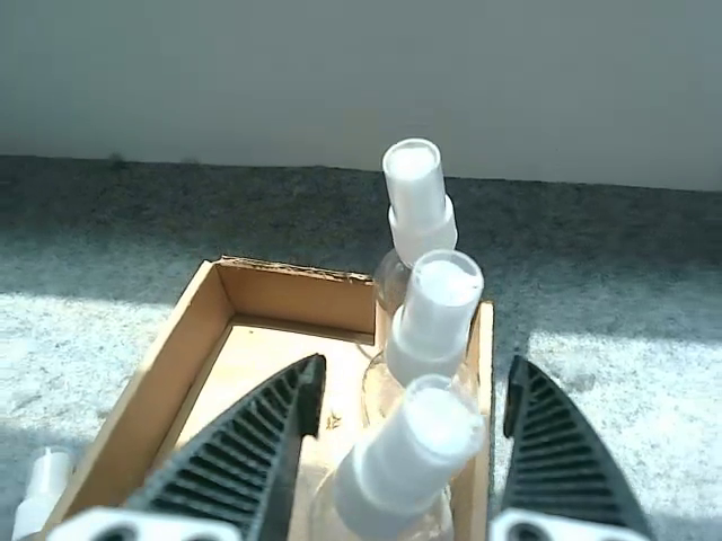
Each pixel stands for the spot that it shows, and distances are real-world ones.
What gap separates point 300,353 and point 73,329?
136mm

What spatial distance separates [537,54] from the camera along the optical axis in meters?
0.327

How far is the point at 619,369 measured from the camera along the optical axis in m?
0.275

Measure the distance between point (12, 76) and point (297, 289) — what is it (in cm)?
29.4

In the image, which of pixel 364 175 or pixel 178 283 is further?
pixel 364 175

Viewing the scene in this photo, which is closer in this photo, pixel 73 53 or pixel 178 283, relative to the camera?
pixel 178 283

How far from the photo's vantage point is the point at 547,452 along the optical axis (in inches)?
3.65

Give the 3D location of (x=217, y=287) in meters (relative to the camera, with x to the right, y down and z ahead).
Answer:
(-0.086, 0.009, 0.281)

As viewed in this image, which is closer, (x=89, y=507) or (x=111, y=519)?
(x=111, y=519)

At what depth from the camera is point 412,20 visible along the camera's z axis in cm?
32.1

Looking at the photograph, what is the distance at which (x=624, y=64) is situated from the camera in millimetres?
326

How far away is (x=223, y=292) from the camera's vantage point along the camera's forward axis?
0.287m

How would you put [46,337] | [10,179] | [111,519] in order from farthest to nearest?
[10,179], [46,337], [111,519]

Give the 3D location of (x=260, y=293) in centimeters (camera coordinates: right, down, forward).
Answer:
(-6.6, 1.3, 29.3)

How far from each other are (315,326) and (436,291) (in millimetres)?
179

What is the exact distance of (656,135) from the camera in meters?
0.358

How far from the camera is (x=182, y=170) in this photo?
1.346 ft

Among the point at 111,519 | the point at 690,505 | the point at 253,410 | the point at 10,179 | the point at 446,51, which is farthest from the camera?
the point at 10,179

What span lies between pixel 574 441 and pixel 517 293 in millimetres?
226

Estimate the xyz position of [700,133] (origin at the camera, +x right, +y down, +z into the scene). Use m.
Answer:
(0.226, -0.095, 0.353)

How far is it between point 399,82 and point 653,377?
241 mm

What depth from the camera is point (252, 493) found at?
0.281 feet
